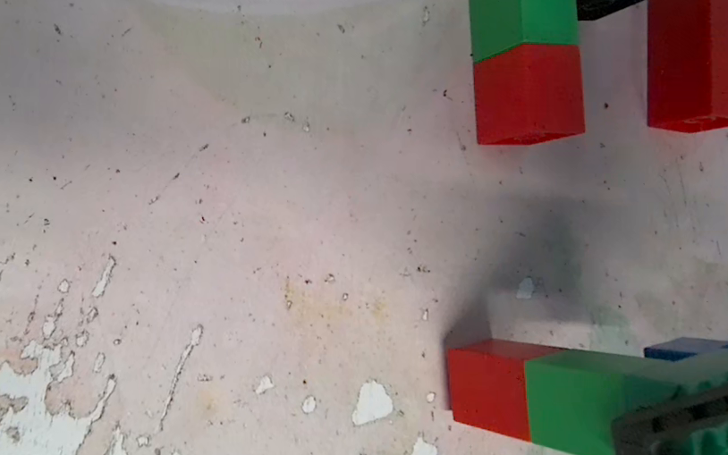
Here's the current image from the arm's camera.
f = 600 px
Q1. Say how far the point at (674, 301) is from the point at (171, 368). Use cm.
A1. 28.4 centimeters

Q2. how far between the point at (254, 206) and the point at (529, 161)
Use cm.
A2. 15.2 centimeters

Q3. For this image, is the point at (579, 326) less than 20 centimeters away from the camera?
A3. no

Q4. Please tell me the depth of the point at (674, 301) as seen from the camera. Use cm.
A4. 39.1 centimeters

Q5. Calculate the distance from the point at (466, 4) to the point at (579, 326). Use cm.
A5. 16.4 centimeters

